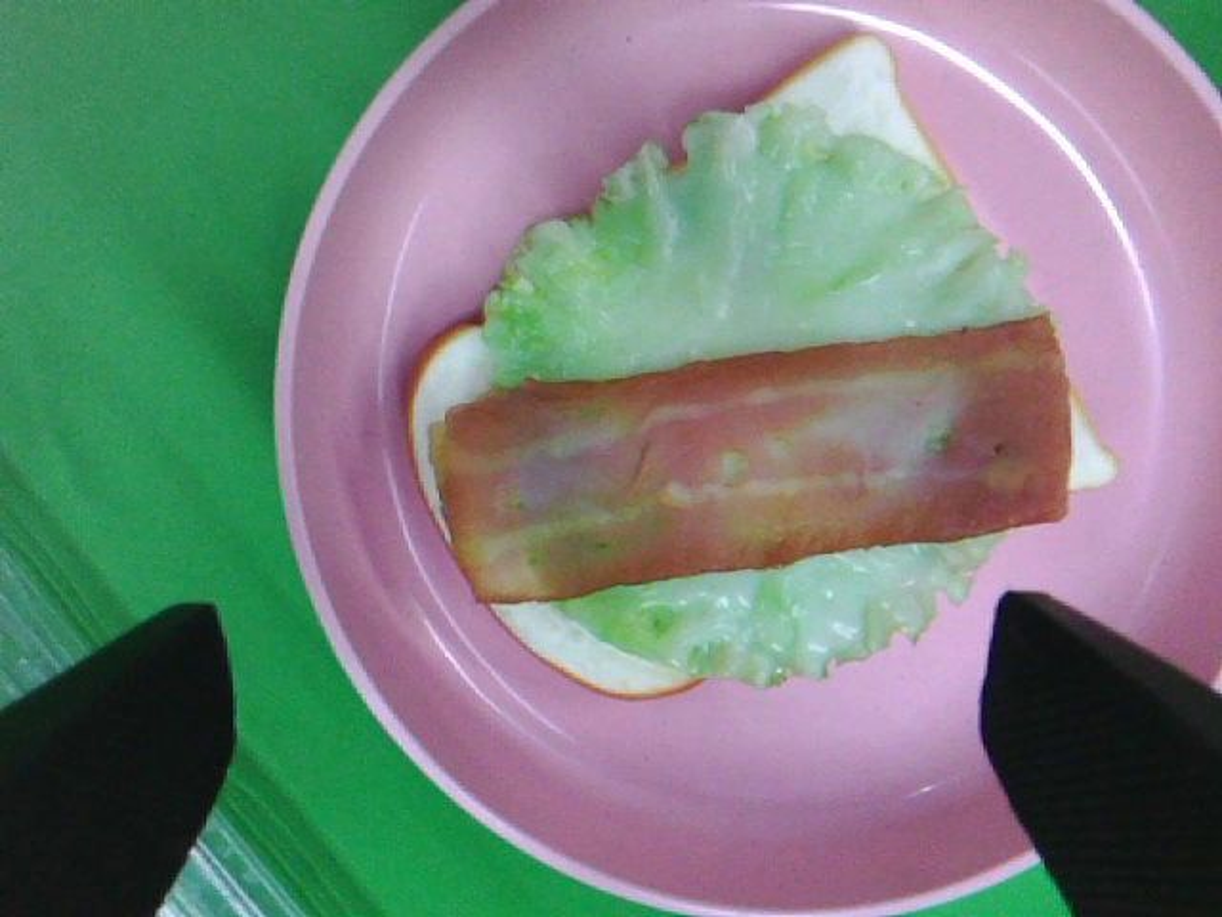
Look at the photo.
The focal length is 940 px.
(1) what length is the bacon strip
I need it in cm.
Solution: 12 cm
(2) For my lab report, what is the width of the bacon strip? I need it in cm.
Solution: 4 cm
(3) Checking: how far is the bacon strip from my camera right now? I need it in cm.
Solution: 18 cm
